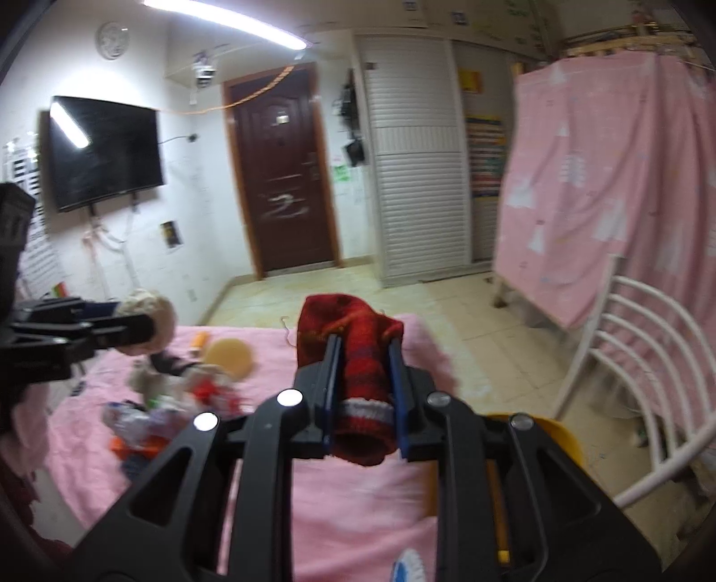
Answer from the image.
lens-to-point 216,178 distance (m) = 2.2
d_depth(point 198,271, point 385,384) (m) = 1.9
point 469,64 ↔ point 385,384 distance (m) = 2.5
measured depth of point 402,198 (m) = 1.9
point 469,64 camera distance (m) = 1.6
